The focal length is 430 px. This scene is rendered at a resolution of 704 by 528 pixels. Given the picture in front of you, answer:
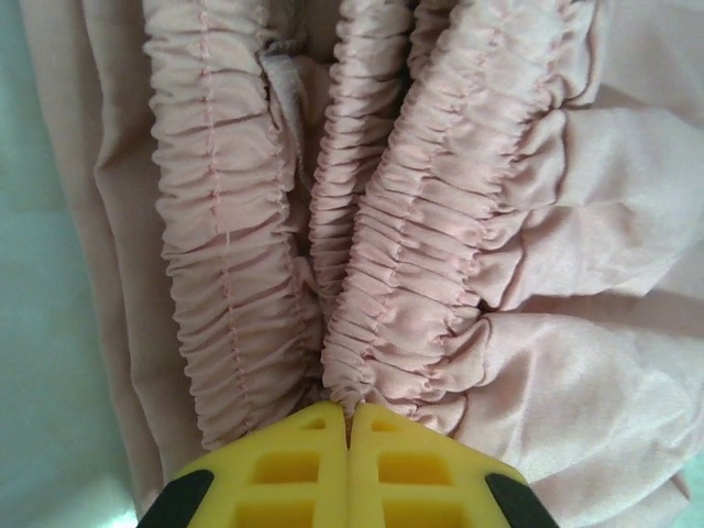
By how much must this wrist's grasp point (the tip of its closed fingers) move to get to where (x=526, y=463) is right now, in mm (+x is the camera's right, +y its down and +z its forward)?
(42, 12, 8)

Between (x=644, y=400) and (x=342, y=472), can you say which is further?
(x=644, y=400)

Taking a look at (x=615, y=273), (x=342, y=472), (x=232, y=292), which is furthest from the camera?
(x=615, y=273)

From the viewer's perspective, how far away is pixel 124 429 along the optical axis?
0.299 ft

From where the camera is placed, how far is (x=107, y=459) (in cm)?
9.0

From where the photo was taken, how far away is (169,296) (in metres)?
0.092

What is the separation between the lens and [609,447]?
0.120 metres

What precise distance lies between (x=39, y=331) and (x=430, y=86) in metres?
0.086

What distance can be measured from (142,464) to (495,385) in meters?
0.081

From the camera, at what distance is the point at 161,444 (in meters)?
0.092

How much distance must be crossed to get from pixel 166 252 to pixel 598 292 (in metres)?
0.110

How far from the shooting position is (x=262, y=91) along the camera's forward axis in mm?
80

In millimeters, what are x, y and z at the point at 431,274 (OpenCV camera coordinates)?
(17, 1, 85)

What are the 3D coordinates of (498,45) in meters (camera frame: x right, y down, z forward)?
(0.027, -0.038, 0.074)

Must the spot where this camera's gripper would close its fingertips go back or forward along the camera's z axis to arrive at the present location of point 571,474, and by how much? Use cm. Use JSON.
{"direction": "forward", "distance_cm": 2.4}

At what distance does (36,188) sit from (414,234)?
7.2 centimetres

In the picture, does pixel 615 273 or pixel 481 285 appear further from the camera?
pixel 615 273

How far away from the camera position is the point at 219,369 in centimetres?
8.6

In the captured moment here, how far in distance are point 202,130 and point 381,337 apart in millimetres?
51

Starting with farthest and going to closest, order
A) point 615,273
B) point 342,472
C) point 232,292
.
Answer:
1. point 615,273
2. point 232,292
3. point 342,472

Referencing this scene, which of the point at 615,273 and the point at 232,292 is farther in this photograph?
the point at 615,273

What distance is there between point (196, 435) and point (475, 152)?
3.28 inches

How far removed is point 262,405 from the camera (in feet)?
0.291

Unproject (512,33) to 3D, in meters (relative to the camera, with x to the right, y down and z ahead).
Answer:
(0.029, -0.040, 0.073)

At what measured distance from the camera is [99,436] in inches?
3.50

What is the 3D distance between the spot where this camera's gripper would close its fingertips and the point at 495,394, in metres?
0.035

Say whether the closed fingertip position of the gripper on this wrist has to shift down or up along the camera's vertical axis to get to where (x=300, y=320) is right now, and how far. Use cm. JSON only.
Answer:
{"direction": "up", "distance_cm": 2.3}
